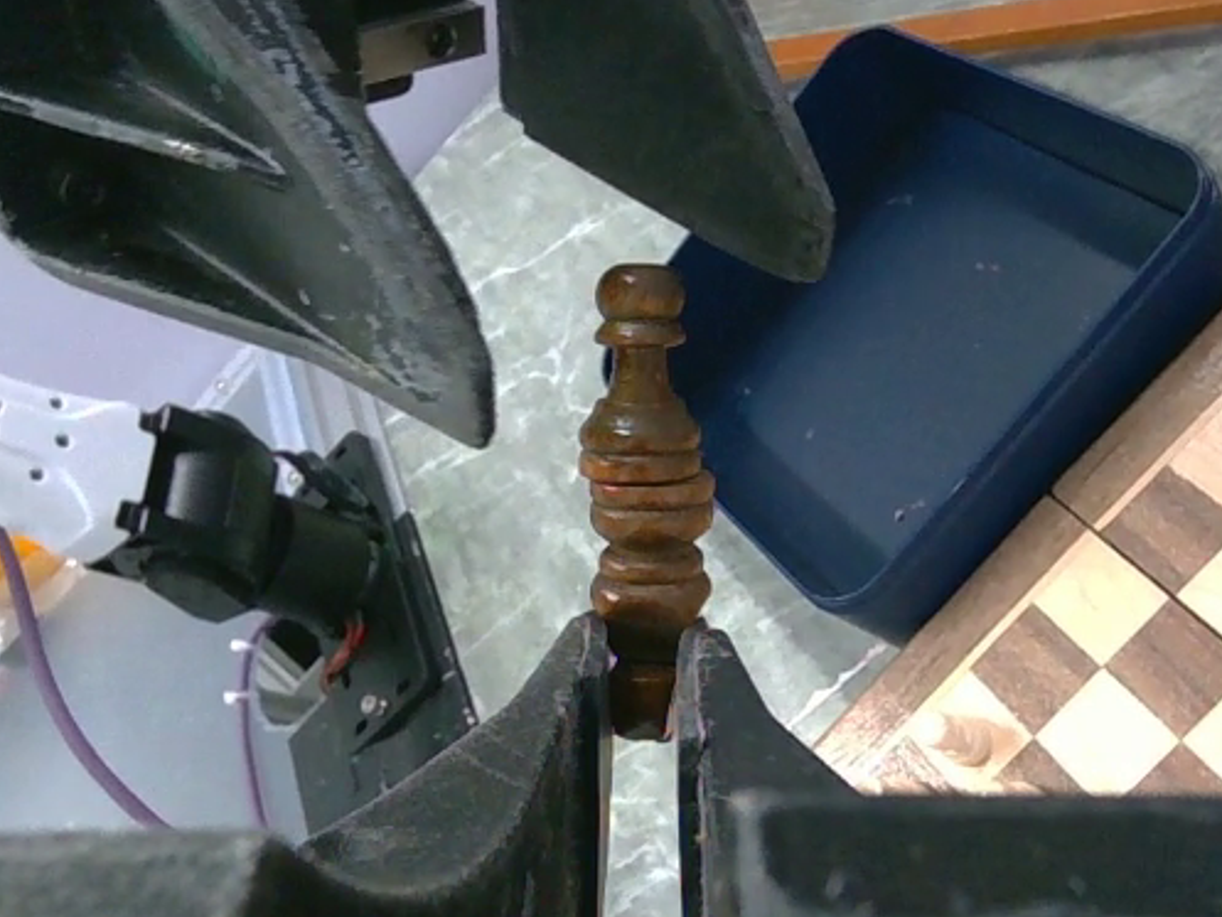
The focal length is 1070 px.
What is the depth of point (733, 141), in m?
0.156
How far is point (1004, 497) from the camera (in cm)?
34.4
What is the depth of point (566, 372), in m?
0.565
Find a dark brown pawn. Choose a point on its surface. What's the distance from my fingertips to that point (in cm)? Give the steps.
Where the fingertips would meet: at (656, 645), depth: about 14.9 cm
Dark brown pawn: at (638, 436), depth: about 13.8 cm
Ahead = object depth - fingertip depth = 13.8 - 14.9 = -1.1 cm
Right of the fingertips: about -0.2 cm
Down from the fingertips: about -2.8 cm
Distance = sqrt(ahead^2 + right^2 + down^2) = sqrt((-1.1)^2 + (-0.2)^2 + (-2.8)^2) = 3.0 cm
